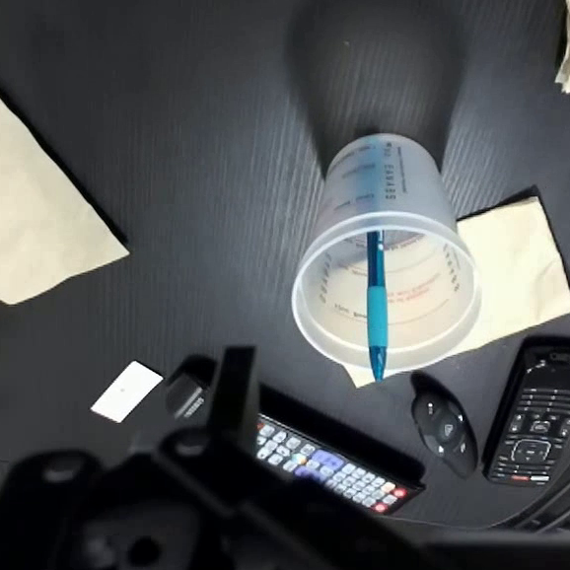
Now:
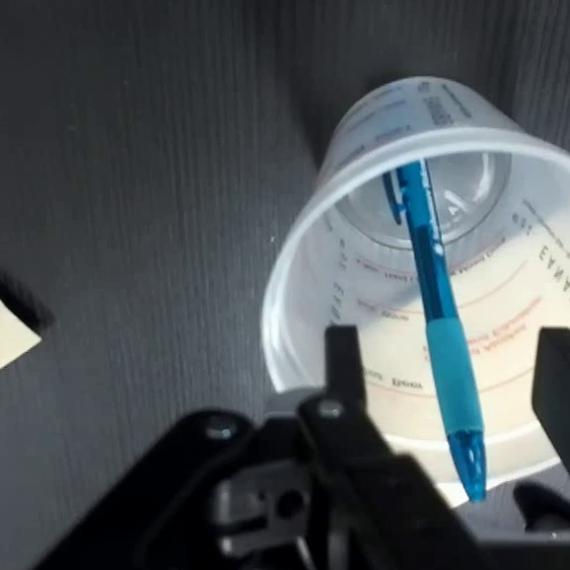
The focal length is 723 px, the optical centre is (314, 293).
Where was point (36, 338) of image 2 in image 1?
[127, 252]
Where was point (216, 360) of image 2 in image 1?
[237, 277]
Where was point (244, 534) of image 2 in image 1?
on the gripper
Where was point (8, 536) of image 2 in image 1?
[79, 368]
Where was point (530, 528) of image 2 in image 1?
[416, 400]
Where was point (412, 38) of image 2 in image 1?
[386, 114]
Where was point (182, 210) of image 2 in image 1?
[232, 188]
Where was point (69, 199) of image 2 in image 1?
[161, 173]
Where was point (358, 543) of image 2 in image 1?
on the gripper
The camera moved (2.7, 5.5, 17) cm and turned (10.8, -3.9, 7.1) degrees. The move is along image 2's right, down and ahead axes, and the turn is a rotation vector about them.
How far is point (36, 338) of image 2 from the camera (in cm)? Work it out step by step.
Same point in image 1: (127, 252)
Lens distortion: small
Without the rotation = (127, 252) rotated by (-10.8, 3.9, -7.1) degrees = (182, 409)
Parallax in x = 182 − 36 = 146 px
Pixels from centre = 182 − 314 = -132 px
Depth = (focal length × move right − pixels from centre × move ahead) / parallax = (723 × 2.7 − (-132) × 17) / 146 = (1952.1 − (-2244)) / 146 = 4196.1 / 146 = 28.7 cm
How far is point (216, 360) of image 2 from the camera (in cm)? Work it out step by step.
Same point in image 1: (237, 277)
Lens distortion: small
Without the rotation = (237, 277) rotated by (-10.8, 3.9, -7.1) degrees = (293, 421)
Parallax in x = 293 − 216 = 77 px
Pixels from centre = 293 − 314 = -21 px
Depth = (focal length × move right − pixels from centre × move ahead) / parallax = (723 × 2.7 − (-21) × 17) / 77 = (1952.1 − (-357)) / 77 = 2309.1 / 77 = 30.0 cm
